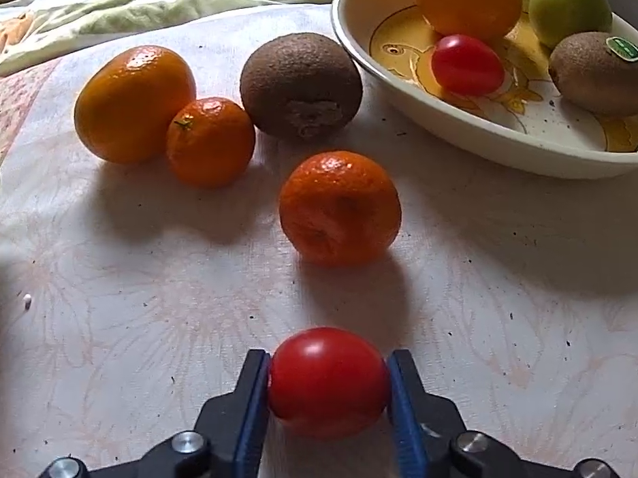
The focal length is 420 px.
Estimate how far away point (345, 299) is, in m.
0.14
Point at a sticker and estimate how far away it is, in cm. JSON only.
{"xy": [622, 48], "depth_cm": 14.9}
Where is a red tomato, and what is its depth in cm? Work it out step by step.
Location: (327, 376)
Edges: (269, 383), (389, 383)
Apparent size = 389 - 269 = 120 px
Physical size ≈ 3.2 cm
Distance = focal length × physical size / apparent size = 420 × 3.2 / 120 = 11.2 cm
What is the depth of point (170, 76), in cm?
15.6
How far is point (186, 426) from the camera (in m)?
0.12
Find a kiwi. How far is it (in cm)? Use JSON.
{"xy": [300, 88], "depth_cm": 15.0}
